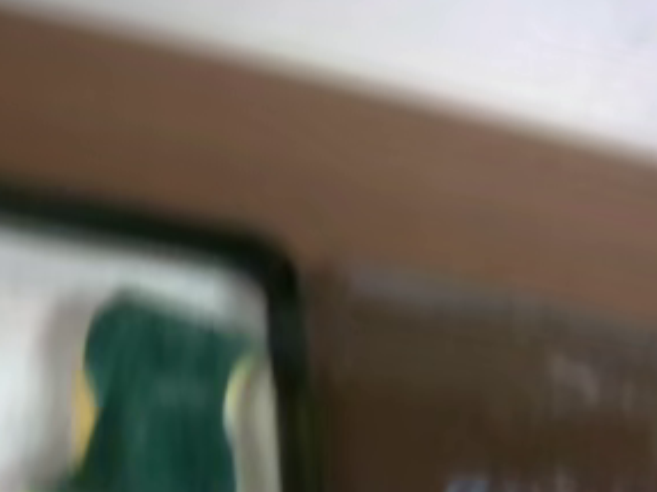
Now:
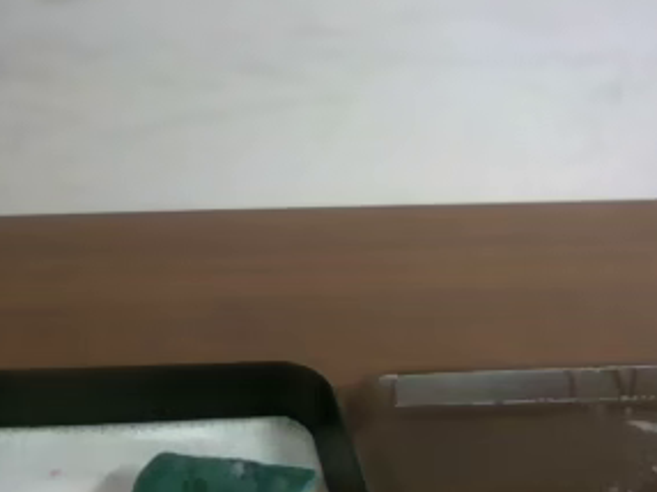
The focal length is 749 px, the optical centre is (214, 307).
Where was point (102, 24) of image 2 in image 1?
out of view
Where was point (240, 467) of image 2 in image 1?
[195, 331]
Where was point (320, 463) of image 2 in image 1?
[266, 331]
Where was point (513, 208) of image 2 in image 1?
[504, 122]
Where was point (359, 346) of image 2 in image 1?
[325, 226]
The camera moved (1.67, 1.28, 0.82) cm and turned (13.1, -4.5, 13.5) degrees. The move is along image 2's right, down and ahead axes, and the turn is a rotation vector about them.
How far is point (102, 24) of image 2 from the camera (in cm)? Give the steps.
In image 1: out of view, so can't triangulate
Estimated depth ≈ 55.6 cm
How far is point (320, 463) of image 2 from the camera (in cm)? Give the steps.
In image 1: (266, 331)
Lens distortion: small
With the camera's turn undone = (266, 331) rotated by (-13.1, 4.5, -13.5) degrees = (353, 486)
Shift in x = 353 - 320 = 33 px
Pixels from centre = 353 - 214 = 139 px
Depth = (focal length · move right - pixels from centre · move ahead) / shift = (749 · 1.67 - 139 · 0.82) / 33 = (1250.83 - 113.98) / 33 = 1136.85 / 33 = 34.4 cm
